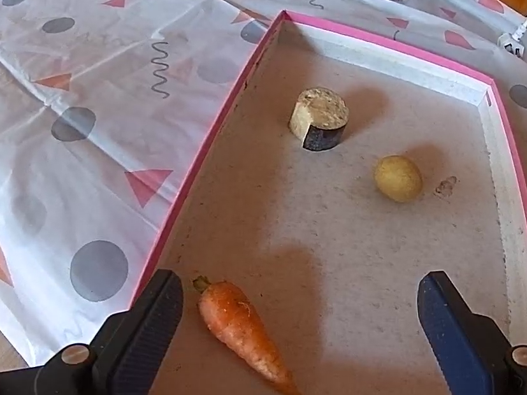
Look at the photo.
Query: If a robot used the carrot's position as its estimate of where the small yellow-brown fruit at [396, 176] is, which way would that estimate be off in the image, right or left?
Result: left
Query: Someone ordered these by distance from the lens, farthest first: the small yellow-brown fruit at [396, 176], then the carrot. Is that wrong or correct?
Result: correct
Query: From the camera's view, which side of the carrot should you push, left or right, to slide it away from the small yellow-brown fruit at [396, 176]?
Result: right
